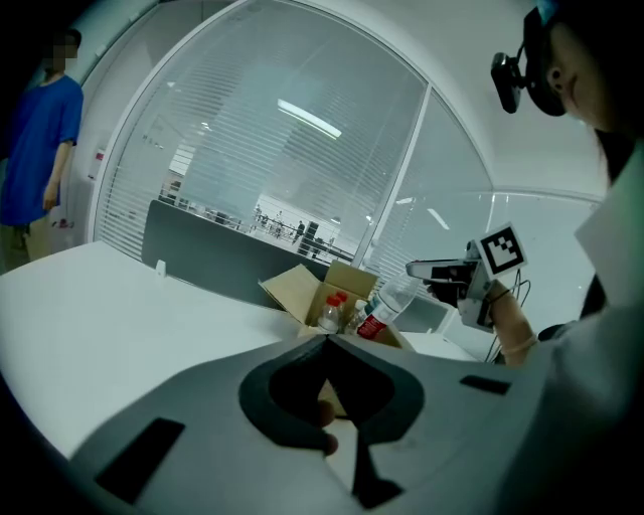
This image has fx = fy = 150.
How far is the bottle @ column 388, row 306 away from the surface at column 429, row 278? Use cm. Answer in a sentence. In the real scene, the bottle @ column 388, row 306 and the surface at column 429, row 278 are separated by 9.0cm, point to point.
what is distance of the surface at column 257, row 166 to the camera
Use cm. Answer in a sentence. From the viewpoint of this photo, the surface at column 257, row 166 is 49.3cm away.
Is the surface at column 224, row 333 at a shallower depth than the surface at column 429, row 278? Nope
